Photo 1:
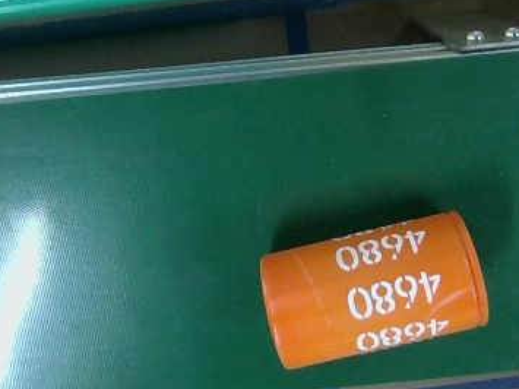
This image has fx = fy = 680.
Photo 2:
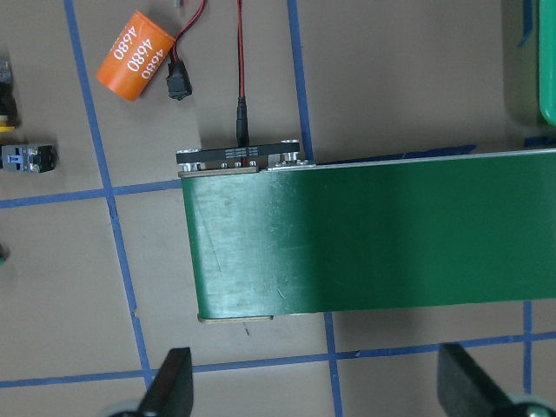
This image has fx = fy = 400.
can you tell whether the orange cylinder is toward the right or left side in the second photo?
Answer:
left
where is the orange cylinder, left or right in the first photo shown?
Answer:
right
